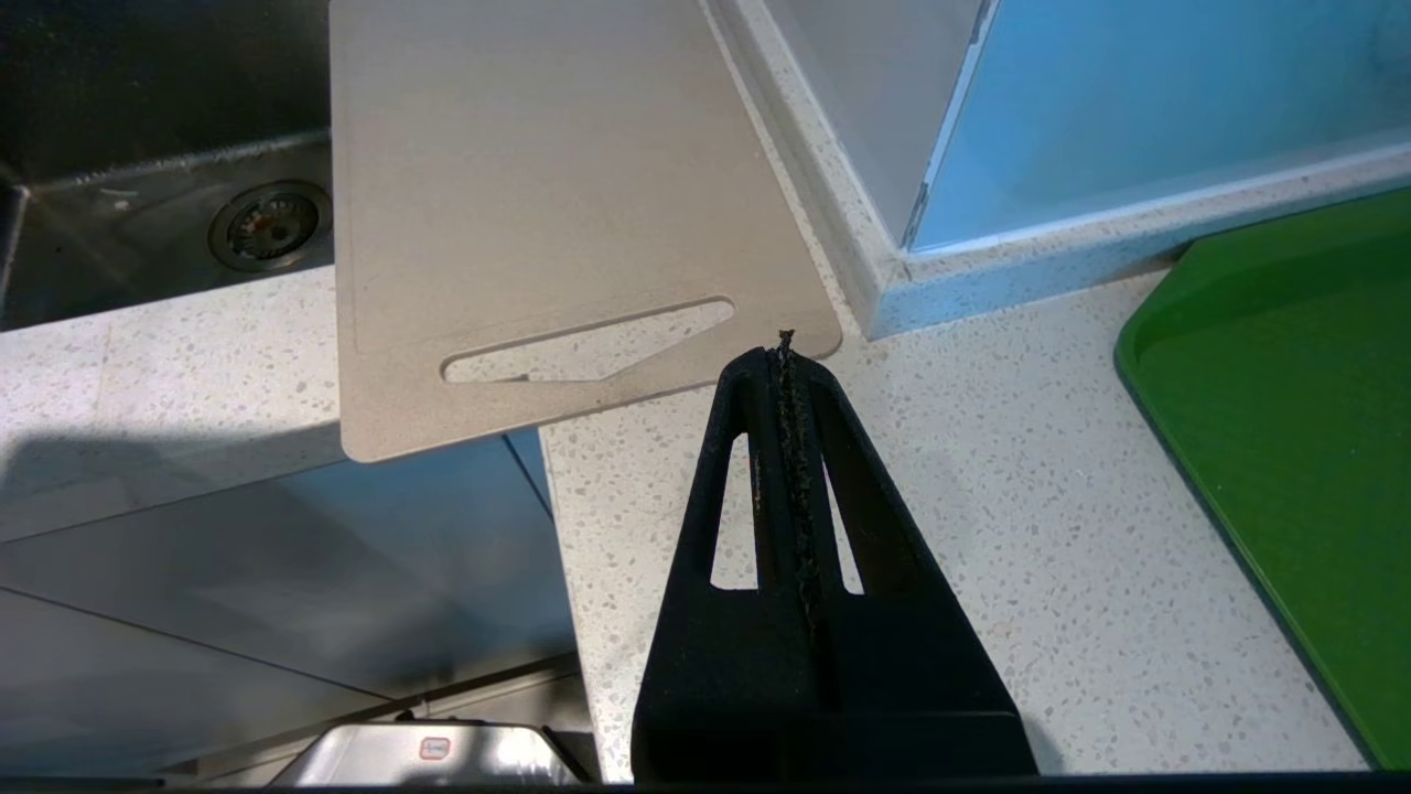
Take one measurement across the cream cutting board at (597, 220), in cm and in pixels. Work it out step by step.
Real size ≈ 25.3 cm
Edge pixels: (335, 231), (790, 213)
Size in pixels = √((790 − 335)² + (231 − 213)²) = 455 px
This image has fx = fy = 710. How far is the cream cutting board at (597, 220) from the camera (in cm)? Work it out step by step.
Distance = focal length × real size / size in pixels = 710 × 25.3 / 455 = 39.5 cm
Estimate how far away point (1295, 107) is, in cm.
29.9
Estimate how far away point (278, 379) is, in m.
0.358
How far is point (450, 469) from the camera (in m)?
0.392
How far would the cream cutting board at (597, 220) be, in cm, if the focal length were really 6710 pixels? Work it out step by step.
Distance = focal length × real size / size in pixels = 6710 × 25.3 / 455 = 373.1 cm
